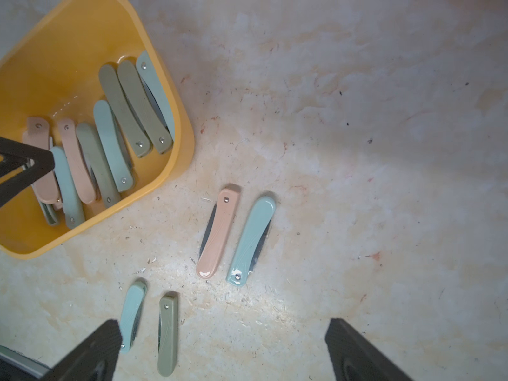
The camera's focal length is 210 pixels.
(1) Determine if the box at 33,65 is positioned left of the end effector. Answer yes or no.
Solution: yes
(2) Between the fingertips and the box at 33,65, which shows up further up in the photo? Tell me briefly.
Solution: The box at 33,65 is further up in the photo.
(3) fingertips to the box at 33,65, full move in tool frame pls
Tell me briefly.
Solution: Move 0.188 m left, 0.105 m up and 0.174 m forward.
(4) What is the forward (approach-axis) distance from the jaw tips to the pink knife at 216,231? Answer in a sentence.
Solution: Along the tool axis, the pink knife at 216,231 sits beyond the tool tip by 0.130 m.
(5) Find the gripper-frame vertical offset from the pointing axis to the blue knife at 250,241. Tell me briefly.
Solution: Go 0.047 m down.
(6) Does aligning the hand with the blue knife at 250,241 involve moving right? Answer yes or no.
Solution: yes
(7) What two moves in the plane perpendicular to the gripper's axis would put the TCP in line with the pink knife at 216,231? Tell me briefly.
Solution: It's 0.012 m left and 0.042 m down.
